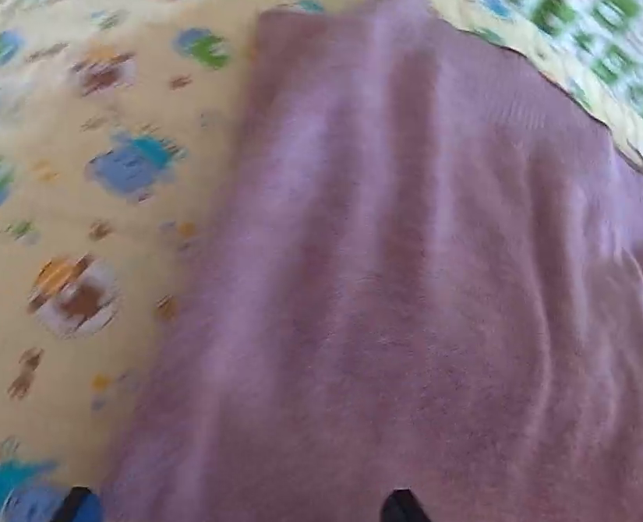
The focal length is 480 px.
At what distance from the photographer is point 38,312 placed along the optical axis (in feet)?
0.492

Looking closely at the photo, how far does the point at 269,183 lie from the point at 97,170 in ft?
0.242

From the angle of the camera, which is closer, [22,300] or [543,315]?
[22,300]

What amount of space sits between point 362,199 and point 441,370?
0.074 metres

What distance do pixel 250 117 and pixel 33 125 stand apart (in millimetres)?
101

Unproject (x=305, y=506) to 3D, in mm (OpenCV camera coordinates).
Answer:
(-3, 76, 137)

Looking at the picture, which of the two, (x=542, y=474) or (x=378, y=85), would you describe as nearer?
(x=542, y=474)

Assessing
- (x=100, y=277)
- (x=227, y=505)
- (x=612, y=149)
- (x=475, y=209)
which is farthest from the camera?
(x=612, y=149)

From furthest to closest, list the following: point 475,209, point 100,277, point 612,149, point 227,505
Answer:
point 612,149 → point 475,209 → point 100,277 → point 227,505

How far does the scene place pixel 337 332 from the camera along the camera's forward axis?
0.164 m

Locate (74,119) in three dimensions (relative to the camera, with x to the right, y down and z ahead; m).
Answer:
(-0.108, -0.071, 0.194)

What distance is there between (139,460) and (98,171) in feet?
0.400

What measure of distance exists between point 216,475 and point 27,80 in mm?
205

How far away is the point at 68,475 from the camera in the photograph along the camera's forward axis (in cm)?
12.6

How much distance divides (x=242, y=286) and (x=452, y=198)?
108 mm

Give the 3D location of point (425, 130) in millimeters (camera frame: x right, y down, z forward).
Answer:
(52, -66, 231)

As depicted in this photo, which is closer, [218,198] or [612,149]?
[218,198]

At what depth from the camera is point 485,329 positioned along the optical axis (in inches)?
7.24

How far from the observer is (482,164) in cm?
23.8

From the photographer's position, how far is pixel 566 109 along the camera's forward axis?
0.292 metres

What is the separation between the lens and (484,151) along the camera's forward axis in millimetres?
245

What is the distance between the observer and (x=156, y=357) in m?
0.158

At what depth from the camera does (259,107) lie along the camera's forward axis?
0.726ft
